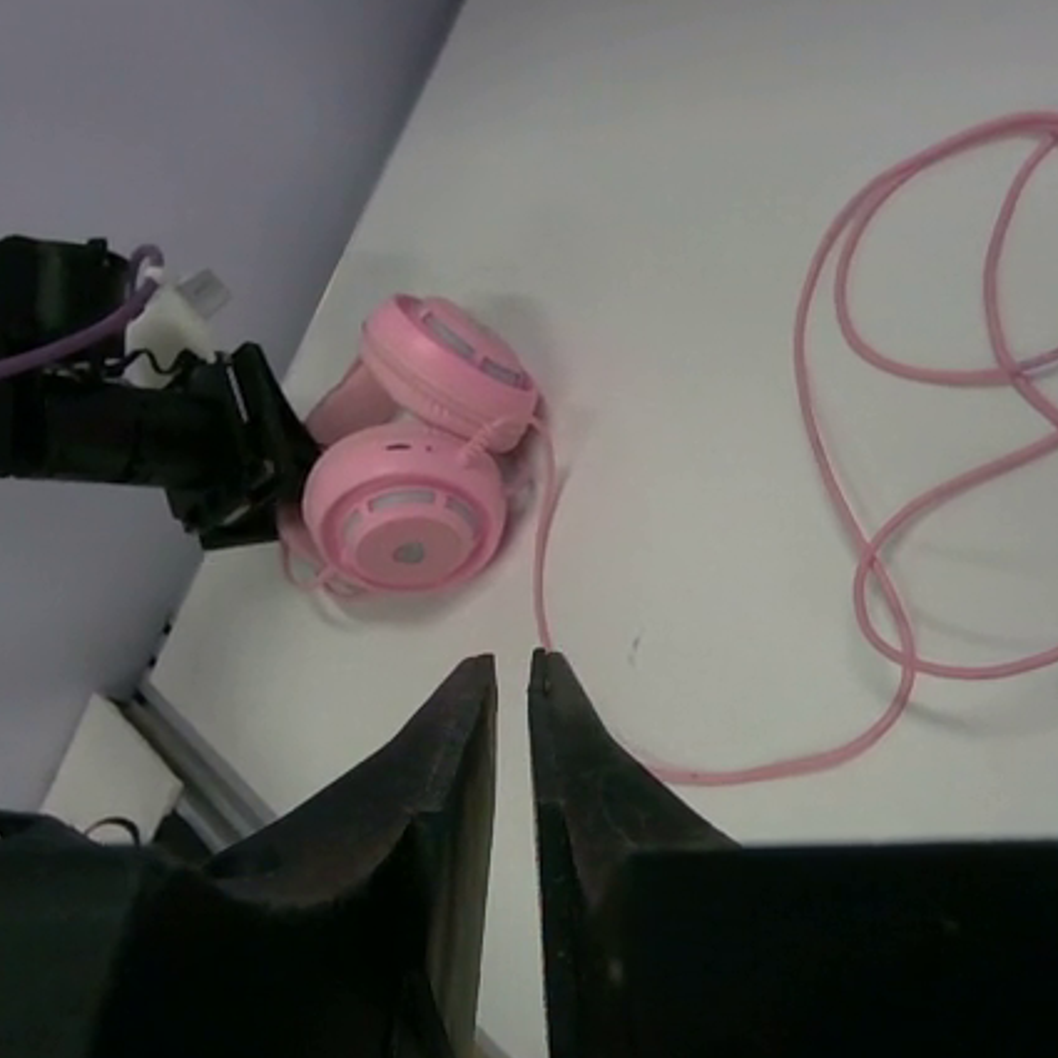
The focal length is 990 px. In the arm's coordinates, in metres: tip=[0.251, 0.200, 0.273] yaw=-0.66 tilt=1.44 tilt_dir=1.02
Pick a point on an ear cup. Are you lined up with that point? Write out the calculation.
Ear cup: at (402, 499)
Where the gripper would land, going straight down: (1038, 902)
Error right in the image ≈ -0.219 m
Error up in the image ≈ 0.206 m
Image right, in the arm's axes = (cos(yaw), sin(yaw)) = (cos(-0.66), sin(-0.66)) = (0.790, -0.613)
Image up, in the arm's axes = (-sin(yaw), cos(yaw)) = (0.613, 0.790)
Move = error right × image right + error up × image up = -0.219 × (0.790, -0.613) + 0.206 × (0.613, 0.790) = (-0.047, 0.297) m
New position = tip + move = (0.251, 0.200) + (-0.047, 0.297) = (0.204, 0.497) m
Distance to move = √((-0.047)² + 0.297²) = 0.301 m
Lined up (within 0.02 m)? 0.301 ≥ 0.02, so no
